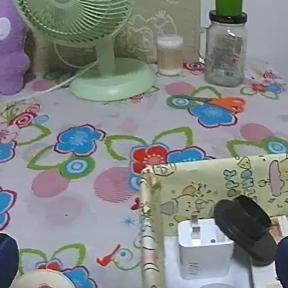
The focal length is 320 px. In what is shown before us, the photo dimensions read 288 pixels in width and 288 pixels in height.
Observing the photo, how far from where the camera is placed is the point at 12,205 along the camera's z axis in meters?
0.370

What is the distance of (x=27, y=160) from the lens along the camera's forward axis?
0.443 metres

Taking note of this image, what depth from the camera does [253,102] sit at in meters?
0.542

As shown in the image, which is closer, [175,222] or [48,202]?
[175,222]

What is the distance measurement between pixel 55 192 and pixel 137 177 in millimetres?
105

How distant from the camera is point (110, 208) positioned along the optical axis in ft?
1.182

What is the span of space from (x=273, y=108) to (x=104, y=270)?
1.307 ft

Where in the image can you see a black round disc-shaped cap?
(244, 225)

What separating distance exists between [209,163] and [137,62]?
443 millimetres

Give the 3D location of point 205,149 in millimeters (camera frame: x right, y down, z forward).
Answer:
(87, 7, 439)

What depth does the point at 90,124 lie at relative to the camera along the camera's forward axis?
512 millimetres

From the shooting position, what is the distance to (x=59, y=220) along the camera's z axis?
34.7 cm

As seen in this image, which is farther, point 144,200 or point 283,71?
point 283,71

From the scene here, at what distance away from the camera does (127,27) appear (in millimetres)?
671

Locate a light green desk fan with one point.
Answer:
[76, 0]

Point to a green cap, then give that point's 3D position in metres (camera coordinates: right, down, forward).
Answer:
[228, 1], at (0.149, -0.253, 0.510)

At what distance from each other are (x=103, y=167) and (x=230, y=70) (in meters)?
0.314

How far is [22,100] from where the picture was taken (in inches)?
23.81

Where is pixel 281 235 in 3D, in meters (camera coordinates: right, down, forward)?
(0.129, 0.086, 0.270)

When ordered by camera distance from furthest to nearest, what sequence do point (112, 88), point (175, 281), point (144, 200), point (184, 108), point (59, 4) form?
point (112, 88), point (184, 108), point (59, 4), point (175, 281), point (144, 200)
